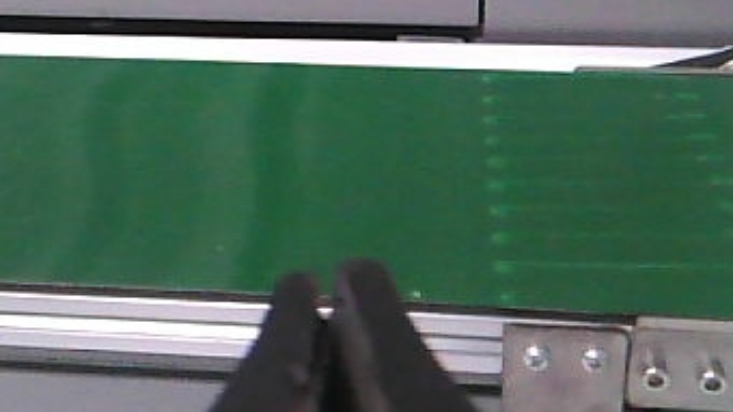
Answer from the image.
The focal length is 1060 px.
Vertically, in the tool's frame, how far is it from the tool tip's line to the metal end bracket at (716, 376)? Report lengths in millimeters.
Down 107 mm
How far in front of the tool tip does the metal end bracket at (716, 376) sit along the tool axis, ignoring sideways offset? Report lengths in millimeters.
138 mm
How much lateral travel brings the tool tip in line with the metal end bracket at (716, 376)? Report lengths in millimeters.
Right 101 mm
